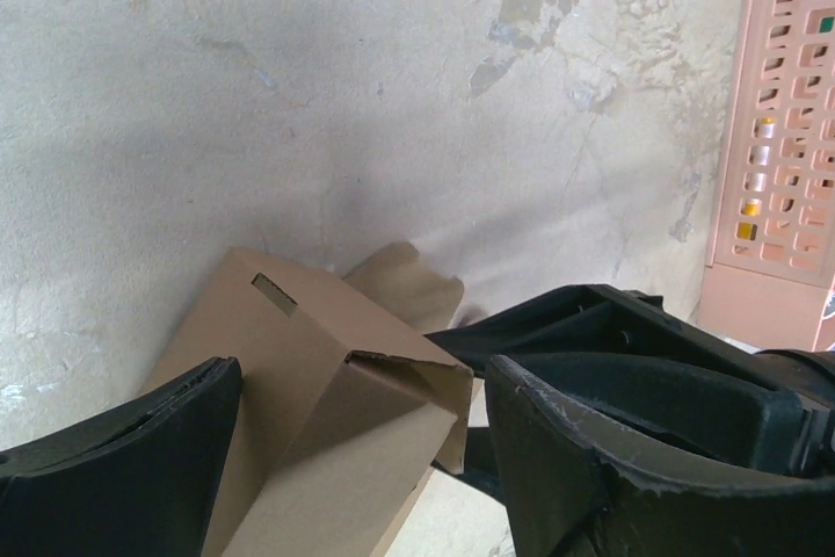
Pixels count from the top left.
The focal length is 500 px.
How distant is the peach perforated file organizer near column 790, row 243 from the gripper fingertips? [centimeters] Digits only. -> 40.0
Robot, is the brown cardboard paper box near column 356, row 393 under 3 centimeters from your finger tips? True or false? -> true
